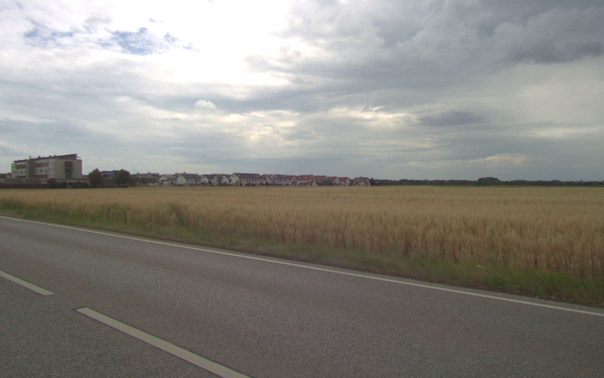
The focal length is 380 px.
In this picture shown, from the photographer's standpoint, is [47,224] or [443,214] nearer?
[443,214]

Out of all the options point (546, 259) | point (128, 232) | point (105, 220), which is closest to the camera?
point (546, 259)

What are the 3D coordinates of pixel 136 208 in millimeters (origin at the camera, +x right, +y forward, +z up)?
(-6807, 15249, -770)

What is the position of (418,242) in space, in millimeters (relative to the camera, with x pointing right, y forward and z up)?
(2522, 8552, -1127)

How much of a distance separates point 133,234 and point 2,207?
19.2 m

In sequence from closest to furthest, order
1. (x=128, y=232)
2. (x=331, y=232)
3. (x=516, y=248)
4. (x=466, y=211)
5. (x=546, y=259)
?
1. (x=546, y=259)
2. (x=516, y=248)
3. (x=331, y=232)
4. (x=466, y=211)
5. (x=128, y=232)

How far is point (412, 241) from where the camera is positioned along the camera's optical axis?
8491mm

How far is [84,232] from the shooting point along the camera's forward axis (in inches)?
492

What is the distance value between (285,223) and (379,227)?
247cm

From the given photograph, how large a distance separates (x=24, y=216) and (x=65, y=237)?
9.38m

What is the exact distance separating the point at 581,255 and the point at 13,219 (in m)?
22.0

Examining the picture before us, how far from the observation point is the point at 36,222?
15.9m

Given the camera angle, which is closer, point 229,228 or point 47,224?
point 229,228

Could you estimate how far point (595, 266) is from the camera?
6474mm

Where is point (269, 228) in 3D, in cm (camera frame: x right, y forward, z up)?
(-89, 1027, -104)

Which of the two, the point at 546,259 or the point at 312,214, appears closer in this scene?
the point at 546,259

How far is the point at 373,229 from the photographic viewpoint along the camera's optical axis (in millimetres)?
8927

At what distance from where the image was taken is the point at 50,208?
19453 millimetres

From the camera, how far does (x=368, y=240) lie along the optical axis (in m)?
8.66

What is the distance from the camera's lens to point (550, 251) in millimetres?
6899

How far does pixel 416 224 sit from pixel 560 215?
287 cm

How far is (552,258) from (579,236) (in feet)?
2.13

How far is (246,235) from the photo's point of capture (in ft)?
34.6
